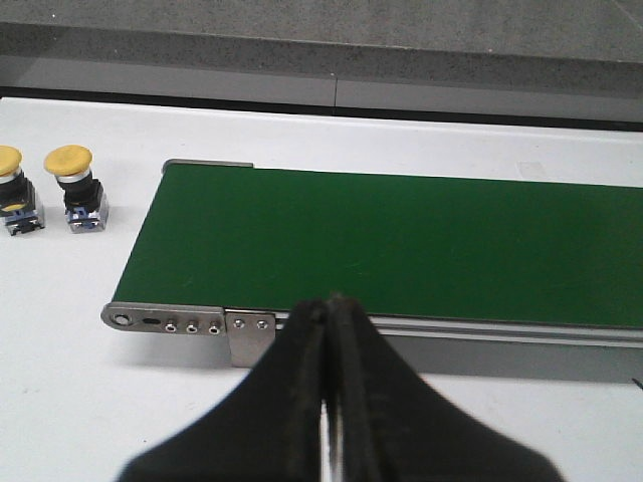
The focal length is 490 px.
The camera sees pixel (61, 459) at a depth of 32.1 centimetres.
Comparing pixel (99, 203) with pixel (467, 309), the object at greater depth is pixel (99, 203).
The estimated distance from pixel (517, 41) to pixel (112, 223) is 48.8 centimetres.
The distance from the camera to pixel (228, 38) is 55.4 centimetres.
